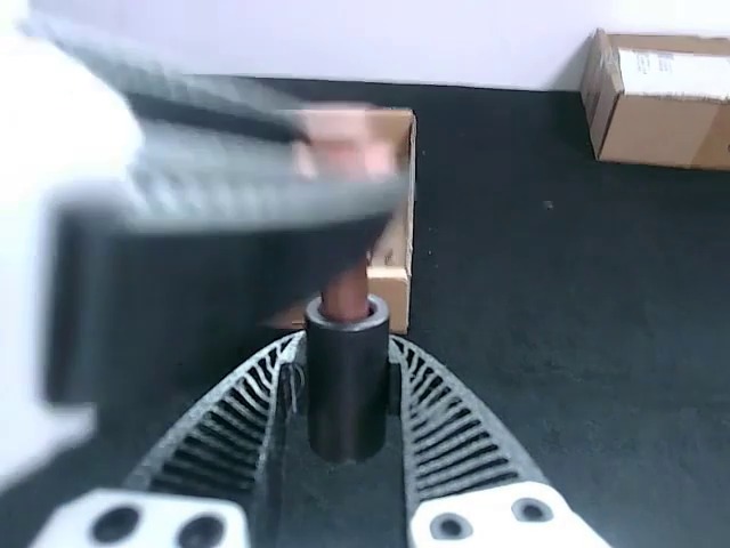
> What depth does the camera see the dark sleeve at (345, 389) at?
11.6 centimeters
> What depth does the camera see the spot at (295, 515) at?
21.2 centimeters
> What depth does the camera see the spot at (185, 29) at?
46.1 centimeters
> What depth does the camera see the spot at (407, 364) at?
12.4 centimeters
